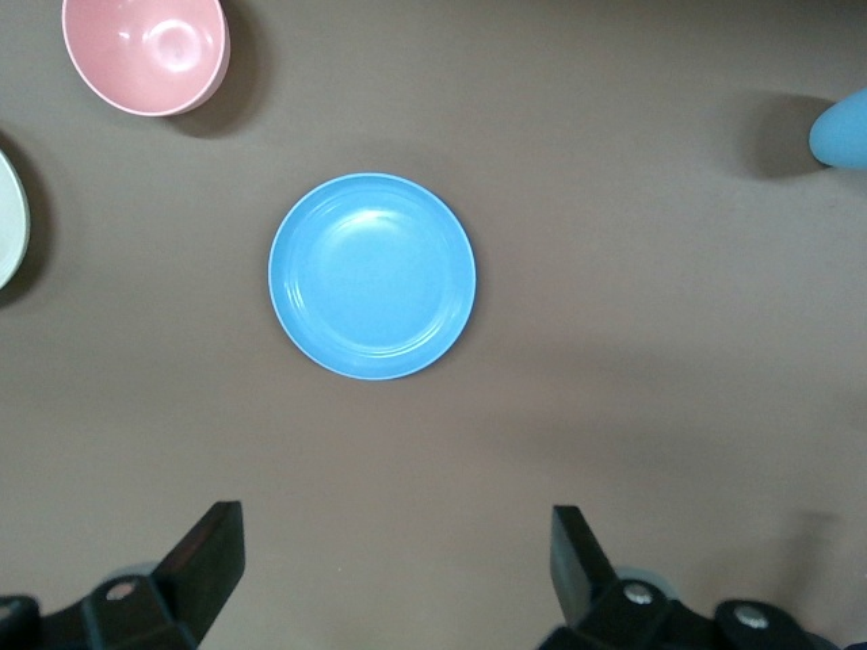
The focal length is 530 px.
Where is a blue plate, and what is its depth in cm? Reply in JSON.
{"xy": [373, 275], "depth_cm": 52.1}
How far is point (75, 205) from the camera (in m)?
0.52
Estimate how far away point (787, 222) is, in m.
0.51
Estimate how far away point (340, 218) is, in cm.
50.7
